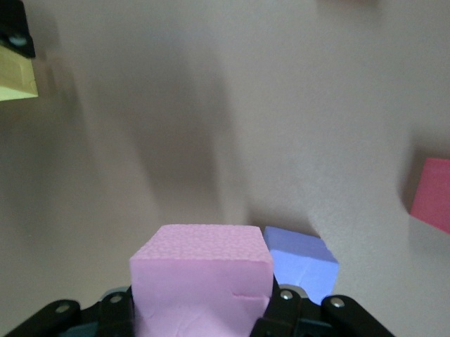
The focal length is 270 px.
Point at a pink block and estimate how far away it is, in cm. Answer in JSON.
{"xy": [202, 277], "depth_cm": 10.8}
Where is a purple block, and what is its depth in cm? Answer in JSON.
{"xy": [305, 265], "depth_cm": 22.2}
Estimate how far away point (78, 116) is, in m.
0.28
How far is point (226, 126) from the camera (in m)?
0.27
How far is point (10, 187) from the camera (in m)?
0.30
